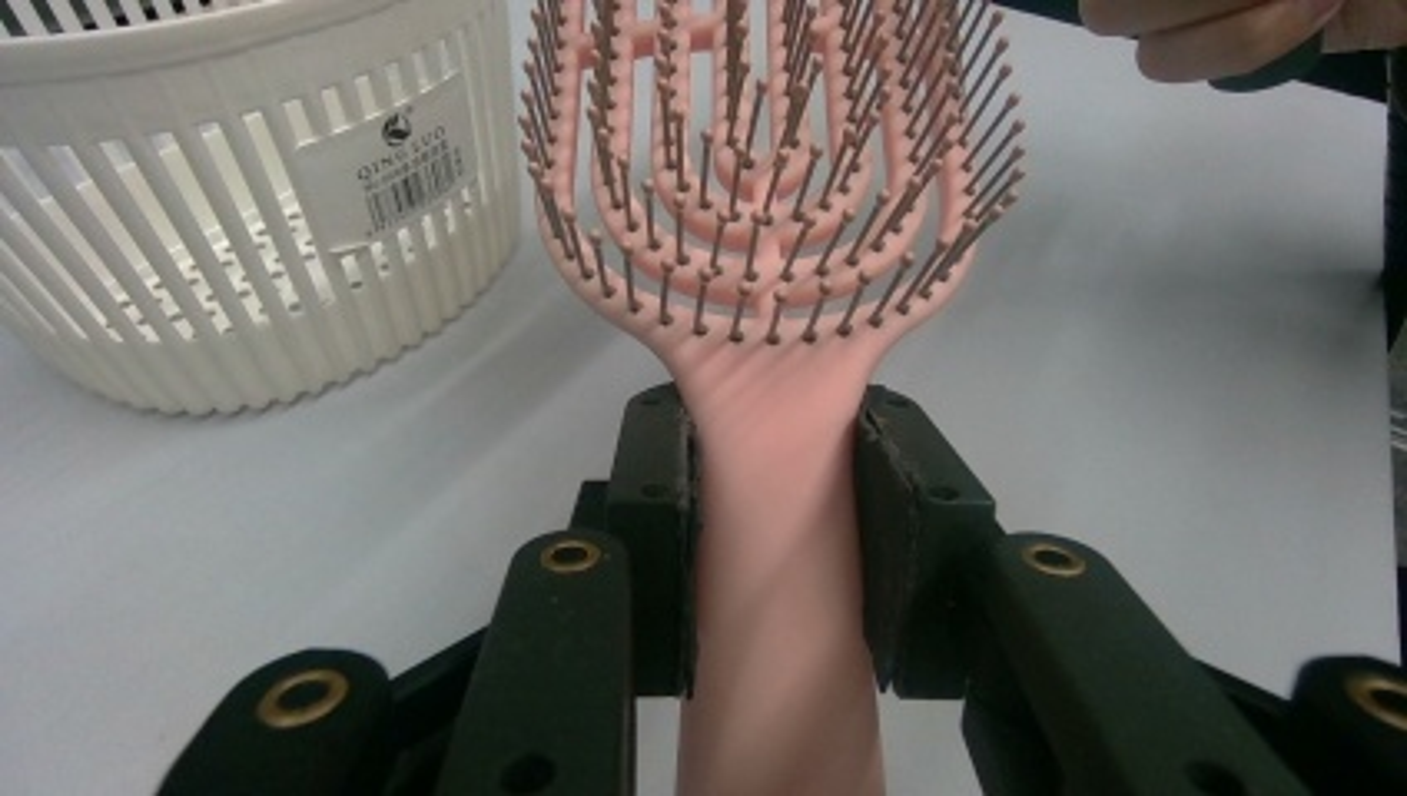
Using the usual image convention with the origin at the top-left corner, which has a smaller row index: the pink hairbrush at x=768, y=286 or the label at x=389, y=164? the label
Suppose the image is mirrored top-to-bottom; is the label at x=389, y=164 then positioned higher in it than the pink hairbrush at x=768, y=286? no
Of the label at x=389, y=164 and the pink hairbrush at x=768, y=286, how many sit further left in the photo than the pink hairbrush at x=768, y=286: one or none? one
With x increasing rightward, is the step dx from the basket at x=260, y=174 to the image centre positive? yes
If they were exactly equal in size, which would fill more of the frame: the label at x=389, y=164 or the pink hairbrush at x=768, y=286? the pink hairbrush
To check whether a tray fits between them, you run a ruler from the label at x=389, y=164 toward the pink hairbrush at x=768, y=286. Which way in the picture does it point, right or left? right
